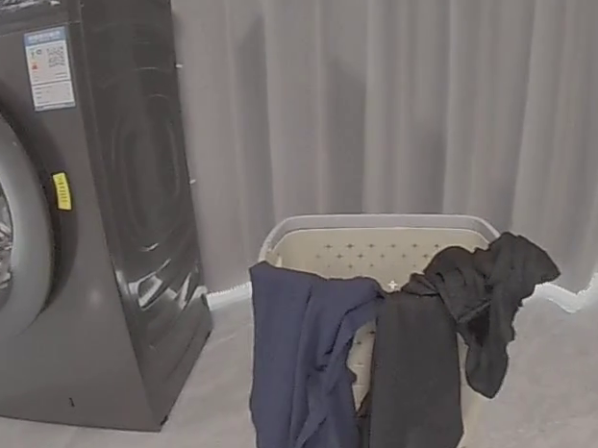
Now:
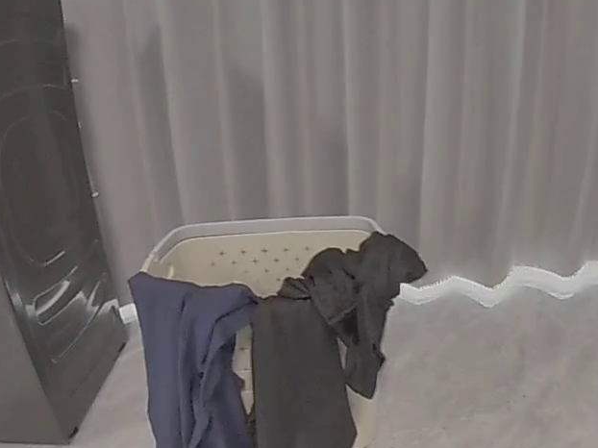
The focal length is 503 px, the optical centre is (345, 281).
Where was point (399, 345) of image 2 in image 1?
hidden
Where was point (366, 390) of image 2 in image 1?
[489, 390]
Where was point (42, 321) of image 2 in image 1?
[144, 306]
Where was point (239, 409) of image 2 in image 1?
[350, 403]
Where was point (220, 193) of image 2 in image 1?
[312, 187]
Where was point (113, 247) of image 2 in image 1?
[203, 235]
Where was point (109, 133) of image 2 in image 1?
[203, 120]
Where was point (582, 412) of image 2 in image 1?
out of view
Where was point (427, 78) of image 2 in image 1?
[526, 81]
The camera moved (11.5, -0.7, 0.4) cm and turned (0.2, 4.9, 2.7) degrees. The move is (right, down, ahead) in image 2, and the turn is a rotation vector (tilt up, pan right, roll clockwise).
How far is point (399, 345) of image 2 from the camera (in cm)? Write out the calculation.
Same point in image 1: hidden, so can't triangulate
Depth by eye ≈ 115.9 cm
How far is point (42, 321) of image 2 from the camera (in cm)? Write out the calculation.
Same point in image 1: (144, 306)
Lens distortion: too large to triangulate
Depth by eye ≈ 80.8 cm
